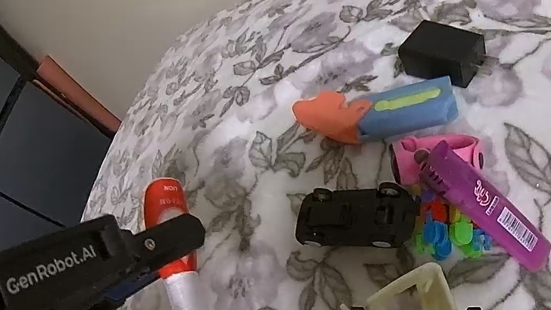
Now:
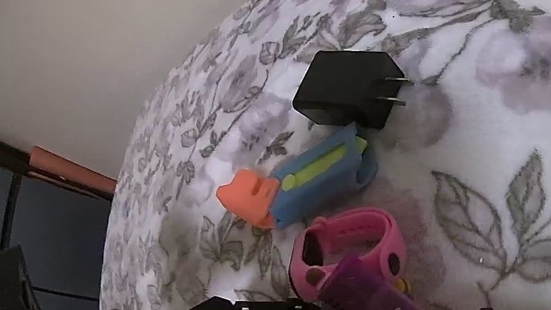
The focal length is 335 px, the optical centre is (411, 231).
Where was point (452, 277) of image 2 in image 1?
[514, 193]
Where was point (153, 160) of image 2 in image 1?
[190, 84]
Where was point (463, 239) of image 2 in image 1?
[525, 169]
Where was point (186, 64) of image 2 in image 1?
[242, 9]
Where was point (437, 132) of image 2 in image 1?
[510, 99]
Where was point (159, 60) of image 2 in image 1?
out of view
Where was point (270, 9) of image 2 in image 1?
out of view
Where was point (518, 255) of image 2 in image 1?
out of view
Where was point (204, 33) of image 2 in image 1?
out of view
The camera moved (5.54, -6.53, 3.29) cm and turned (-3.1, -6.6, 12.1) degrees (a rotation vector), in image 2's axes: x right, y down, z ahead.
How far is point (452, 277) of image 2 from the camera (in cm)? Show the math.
Match in image 1: (514, 193)
Lens distortion: small
Without the rotation = (514, 193) rotated by (3.1, 6.6, -12.1) degrees = (546, 147)
Parallax in y = 147 - 277 = -130 px
Pixels from centre = 147 - 231 = -84 px
Depth = (focal length × move down - pixels from centre × move ahead) / parallax = (335 × (-6.53) - (-84) × 3.29) / (-130) = (-2187.55 - (-276.36)) / (-130) = -1911.19 / (-130) = 14.7 cm
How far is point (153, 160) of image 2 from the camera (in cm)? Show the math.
Match in image 1: (190, 84)
Lens distortion: too large to triangulate
Depth by eye ≈ 37.7 cm
